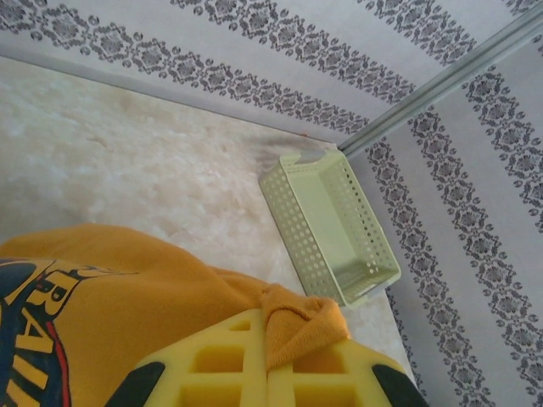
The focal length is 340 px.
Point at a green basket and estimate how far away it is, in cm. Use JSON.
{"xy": [327, 225], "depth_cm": 72.9}
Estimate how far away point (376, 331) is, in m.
0.684
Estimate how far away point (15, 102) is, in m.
0.439
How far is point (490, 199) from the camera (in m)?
0.666
